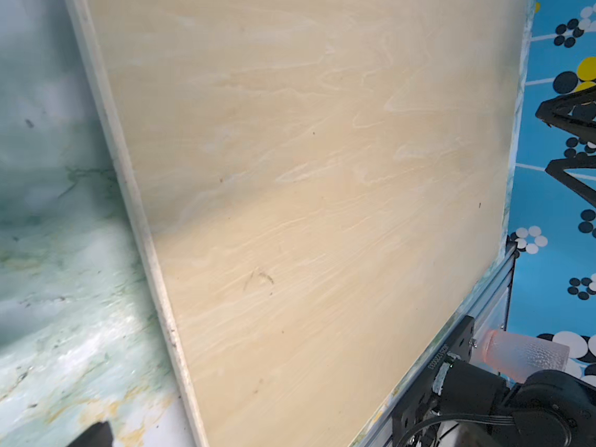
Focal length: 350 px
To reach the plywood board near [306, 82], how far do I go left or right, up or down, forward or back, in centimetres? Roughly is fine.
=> Right: 2 centimeters; up: 8 centimeters; forward: 13 centimeters
